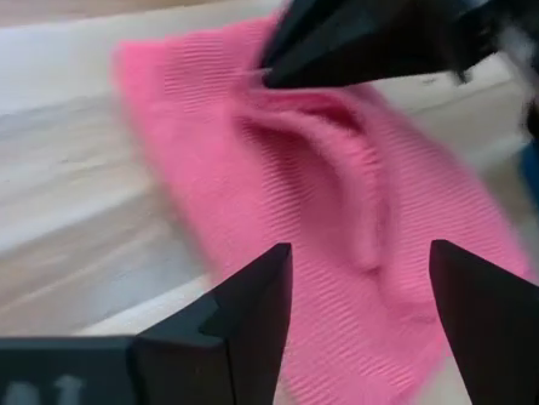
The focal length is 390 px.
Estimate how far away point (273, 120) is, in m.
0.153
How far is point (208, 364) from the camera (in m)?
0.050
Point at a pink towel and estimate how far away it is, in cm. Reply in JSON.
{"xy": [304, 167], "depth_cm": 15.7}
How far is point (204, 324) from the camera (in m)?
0.061
